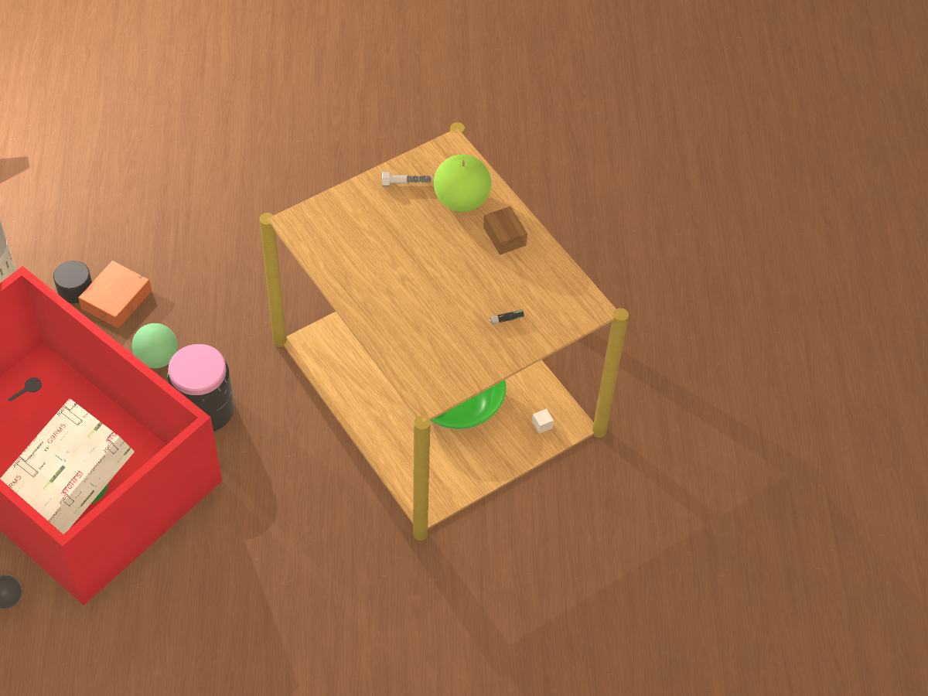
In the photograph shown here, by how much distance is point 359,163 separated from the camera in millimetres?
2693

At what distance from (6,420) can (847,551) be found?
1.215 m

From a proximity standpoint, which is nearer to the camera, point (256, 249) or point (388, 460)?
point (388, 460)

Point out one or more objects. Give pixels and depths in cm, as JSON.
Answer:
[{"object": "cube", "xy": [542, 421], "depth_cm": 238.7}, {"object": "ball", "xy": [155, 345], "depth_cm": 240.3}]

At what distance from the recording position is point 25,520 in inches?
84.19

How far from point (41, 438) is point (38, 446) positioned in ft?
0.041

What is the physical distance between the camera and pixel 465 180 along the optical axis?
7.244 feet

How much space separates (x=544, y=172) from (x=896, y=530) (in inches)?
31.89

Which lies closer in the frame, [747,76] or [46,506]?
[46,506]

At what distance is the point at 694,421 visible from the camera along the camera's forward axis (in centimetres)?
242.8

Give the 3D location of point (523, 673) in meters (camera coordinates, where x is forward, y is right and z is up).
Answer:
(2.193, 0.080, -0.433)

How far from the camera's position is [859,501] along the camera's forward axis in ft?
7.740

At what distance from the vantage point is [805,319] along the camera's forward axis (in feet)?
8.333

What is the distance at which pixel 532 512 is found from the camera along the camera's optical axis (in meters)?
2.333

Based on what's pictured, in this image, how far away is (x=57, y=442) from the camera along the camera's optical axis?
7.431 feet

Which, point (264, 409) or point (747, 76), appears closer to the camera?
point (264, 409)

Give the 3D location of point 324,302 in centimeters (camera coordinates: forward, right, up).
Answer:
(253.1, -21.4, 6.9)

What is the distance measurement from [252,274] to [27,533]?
1.887ft
